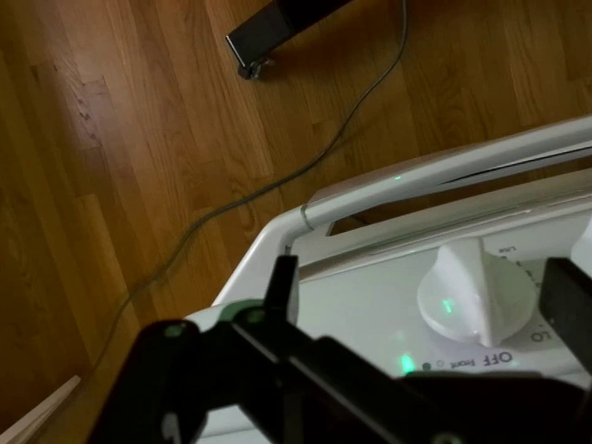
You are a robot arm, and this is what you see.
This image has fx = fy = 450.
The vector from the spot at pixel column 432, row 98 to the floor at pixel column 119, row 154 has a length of 78 cm.
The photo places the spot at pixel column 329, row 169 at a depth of 108 cm.
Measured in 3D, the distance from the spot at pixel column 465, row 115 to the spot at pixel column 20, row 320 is 131 cm.
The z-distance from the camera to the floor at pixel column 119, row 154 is 118 cm.
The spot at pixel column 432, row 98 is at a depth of 101 cm.
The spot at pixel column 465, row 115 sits 100 cm from the camera.
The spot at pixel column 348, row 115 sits 105 cm from the camera.
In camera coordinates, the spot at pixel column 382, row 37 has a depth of 100 cm.
